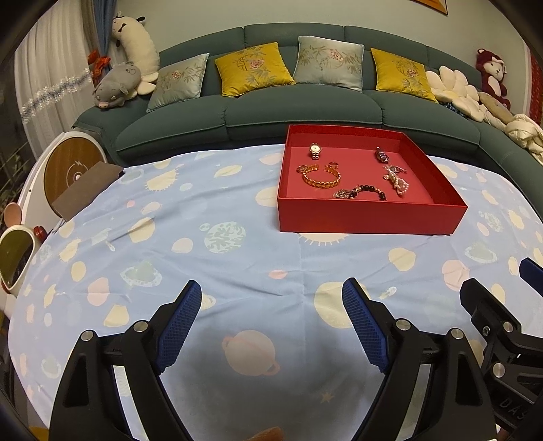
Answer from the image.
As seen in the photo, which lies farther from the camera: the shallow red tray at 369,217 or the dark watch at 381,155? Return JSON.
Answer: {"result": "dark watch"}
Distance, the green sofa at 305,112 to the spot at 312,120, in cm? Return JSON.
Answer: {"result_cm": 4.4}
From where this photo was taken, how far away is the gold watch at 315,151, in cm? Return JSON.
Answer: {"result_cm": 35.1}
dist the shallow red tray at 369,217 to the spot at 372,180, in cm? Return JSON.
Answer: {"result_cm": 12.7}
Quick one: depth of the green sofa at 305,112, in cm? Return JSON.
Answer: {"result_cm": 77.5}
